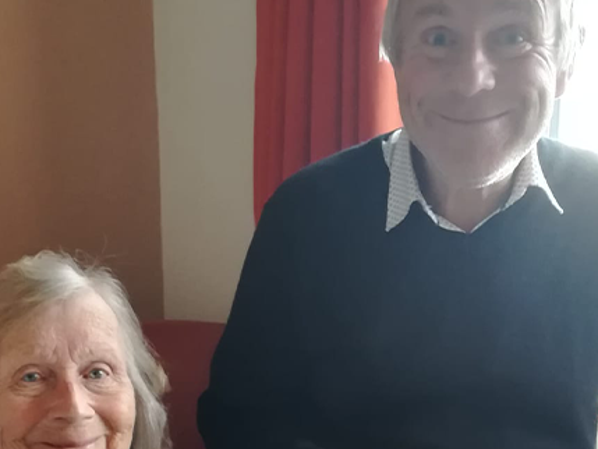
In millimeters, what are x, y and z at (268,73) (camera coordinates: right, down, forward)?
(-34, -165, 1053)

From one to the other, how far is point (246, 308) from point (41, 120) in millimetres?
303

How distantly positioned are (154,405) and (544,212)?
0.45 metres

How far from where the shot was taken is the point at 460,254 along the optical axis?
0.99 metres

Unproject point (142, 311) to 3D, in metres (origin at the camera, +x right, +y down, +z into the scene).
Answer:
(-0.17, 0.10, 1.04)

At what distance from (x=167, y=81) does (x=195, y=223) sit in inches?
6.3

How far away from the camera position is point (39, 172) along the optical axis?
1027mm

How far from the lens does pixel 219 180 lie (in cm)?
106

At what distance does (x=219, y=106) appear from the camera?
1.06 m

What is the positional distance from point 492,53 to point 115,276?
451 mm

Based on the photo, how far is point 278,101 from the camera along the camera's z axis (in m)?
1.05

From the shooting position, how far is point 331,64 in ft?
3.44

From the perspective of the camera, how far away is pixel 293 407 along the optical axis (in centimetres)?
102

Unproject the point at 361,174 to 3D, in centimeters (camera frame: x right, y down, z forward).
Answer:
(7, -5, 103)

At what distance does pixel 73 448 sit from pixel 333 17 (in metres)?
0.53

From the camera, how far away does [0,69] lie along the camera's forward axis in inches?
40.1

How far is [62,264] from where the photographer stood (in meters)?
0.99

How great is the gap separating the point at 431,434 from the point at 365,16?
0.44m
